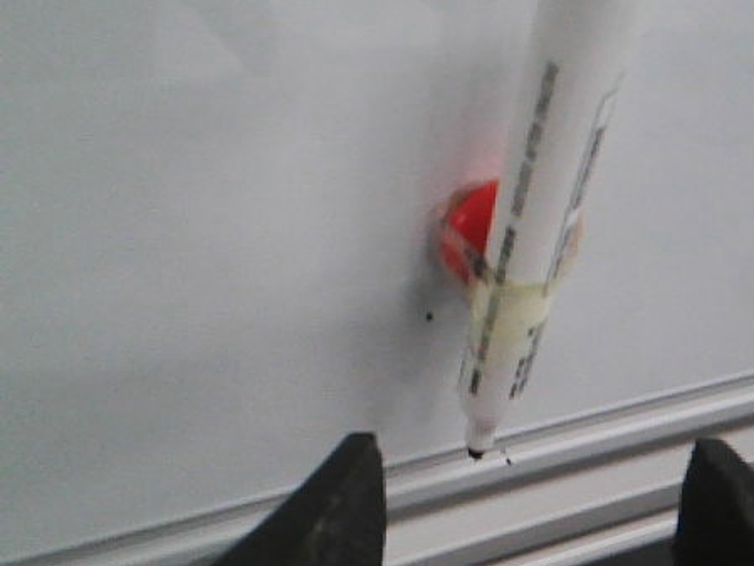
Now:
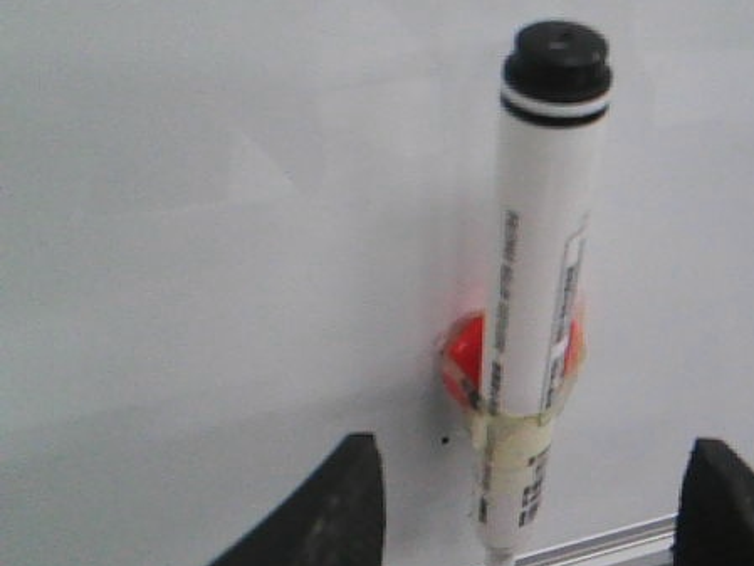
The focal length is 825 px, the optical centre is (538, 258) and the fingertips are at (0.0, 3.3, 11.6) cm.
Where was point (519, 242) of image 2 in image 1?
[555, 98]
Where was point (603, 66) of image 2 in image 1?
out of view
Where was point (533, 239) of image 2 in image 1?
[570, 95]
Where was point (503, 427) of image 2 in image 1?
[508, 295]
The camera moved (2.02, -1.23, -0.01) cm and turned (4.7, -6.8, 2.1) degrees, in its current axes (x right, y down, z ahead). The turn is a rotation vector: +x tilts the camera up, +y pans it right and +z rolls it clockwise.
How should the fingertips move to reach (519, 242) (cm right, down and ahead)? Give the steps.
Match in image 1: (555, 98)
Lens distortion: small
With the camera's turn undone = (555, 98) rotated by (-4.7, 6.8, -2.1) degrees = (648, 164)
Disparity in x = 648 − 519 = 129 px
Pixels from centre = 648 − 538 = 110 px
Depth = (focal length × move right − pixels from centre × move ahead) / disparity = (825 × 2.02 − 110 × (-0.01)) / 129 = (1666.5 − (-1.1)) / 129 = 1667.6 / 129 = 12.9 cm
Right of the camera = (x − centre x) × depth / focal length = (519 − 538) × 12.9 / 825 = -0.3 cm
Down from the camera = (y − centre y) × depth / focal length = (242 − 258) × 12.9 / 825 = -0.3 cm
From the fingertips = (right, down, depth) − fingertips = (-0.3, -0.3, 12.9) − (0.0, 3.3, 11.6) = (-0.3, -3.6, 1.3) cm
Is that point where the fingertips would close? no
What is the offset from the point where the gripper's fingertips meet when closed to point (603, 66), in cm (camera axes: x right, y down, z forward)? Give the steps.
Match in image 1: out of view, so can't triangulate
Estimated depth ≈ 11.6 cm
Right of the camera = (x − centre x) × depth / focal length = (603 − 538) × 11.6 / 825 = 0.9 cm
Down from the camera = (y − centre y) × depth / focal length = (66 − 258) × 11.6 / 825 = -2.7 cm
From the fingertips = (right, down, depth) − fingertips = (0.9, -2.7, 11.6) − (0.0, 3.3, 11.6) = (0.9, -6.0, 0.0) cm
Is that point where the fingertips would close? no
